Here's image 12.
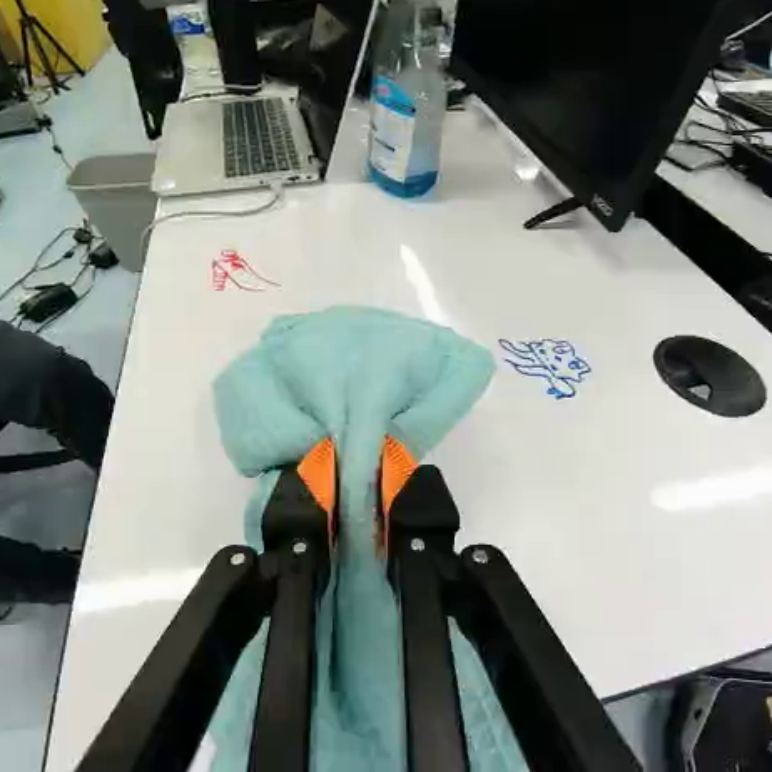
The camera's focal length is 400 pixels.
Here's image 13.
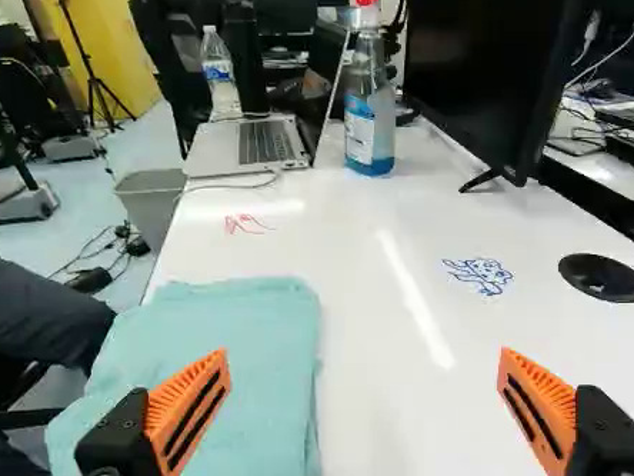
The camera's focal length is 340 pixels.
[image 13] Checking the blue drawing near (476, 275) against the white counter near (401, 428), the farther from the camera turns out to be the blue drawing.
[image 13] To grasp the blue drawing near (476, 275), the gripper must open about 0.072 m.
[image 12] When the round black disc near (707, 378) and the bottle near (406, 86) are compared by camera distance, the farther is the bottle.
